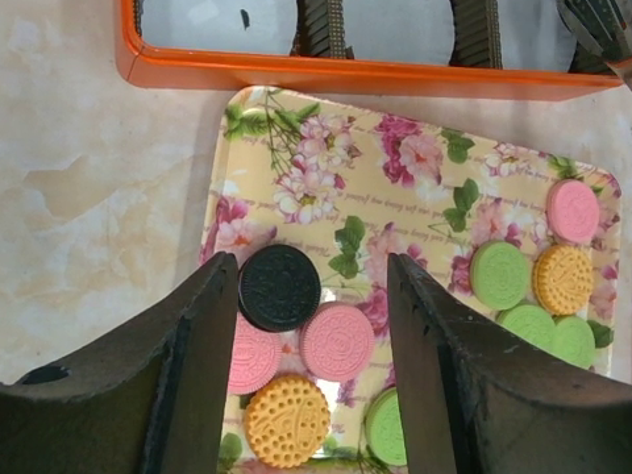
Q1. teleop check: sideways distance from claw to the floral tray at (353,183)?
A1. 0.025 m to the right

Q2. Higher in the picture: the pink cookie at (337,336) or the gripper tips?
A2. the gripper tips

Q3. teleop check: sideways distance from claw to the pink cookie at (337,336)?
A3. 0.015 m to the right

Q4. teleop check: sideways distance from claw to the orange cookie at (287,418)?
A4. 0.013 m to the left

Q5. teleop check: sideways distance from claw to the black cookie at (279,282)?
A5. 0.017 m to the left

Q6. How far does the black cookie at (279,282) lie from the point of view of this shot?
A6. about 0.305 m

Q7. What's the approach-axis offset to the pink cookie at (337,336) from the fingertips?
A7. about 0.065 m

